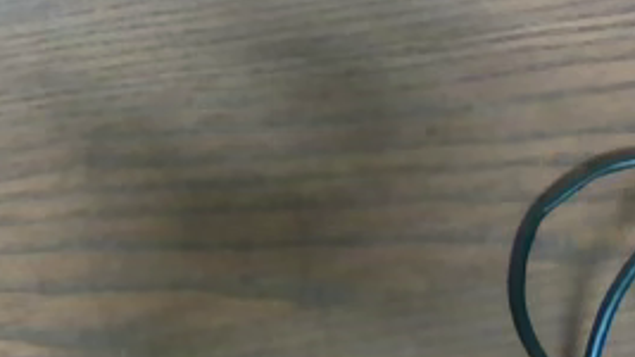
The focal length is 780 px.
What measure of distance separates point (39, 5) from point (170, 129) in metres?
0.09

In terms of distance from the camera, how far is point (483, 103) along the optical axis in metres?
0.30

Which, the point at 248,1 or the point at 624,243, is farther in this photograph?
the point at 248,1

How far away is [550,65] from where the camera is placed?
30.3 cm

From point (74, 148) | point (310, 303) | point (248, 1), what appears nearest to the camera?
point (310, 303)

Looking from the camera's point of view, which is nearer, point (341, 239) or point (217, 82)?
point (341, 239)

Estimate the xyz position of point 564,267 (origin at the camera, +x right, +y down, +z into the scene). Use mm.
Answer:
(81, 30, 273)

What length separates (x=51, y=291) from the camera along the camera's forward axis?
0.879 feet

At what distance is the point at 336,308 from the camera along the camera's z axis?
0.875 ft

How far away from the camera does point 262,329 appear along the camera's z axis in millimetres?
263

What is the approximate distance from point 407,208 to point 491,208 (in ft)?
0.09

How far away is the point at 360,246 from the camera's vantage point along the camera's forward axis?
0.28 metres

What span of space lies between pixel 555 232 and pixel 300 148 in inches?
3.64

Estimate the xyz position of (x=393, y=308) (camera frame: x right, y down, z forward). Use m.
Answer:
(0.025, 0.044, 0.267)

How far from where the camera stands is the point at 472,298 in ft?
0.88

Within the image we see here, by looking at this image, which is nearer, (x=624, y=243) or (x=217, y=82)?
(x=624, y=243)

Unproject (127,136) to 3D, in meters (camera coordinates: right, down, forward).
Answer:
(-0.074, -0.016, 0.292)

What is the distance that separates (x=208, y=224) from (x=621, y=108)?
154 mm

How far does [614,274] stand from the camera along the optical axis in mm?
272

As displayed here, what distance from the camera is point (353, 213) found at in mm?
280

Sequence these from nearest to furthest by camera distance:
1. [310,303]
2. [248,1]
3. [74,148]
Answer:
[310,303] → [74,148] → [248,1]

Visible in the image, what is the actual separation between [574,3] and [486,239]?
0.10 m

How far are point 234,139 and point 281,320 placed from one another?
0.07 meters
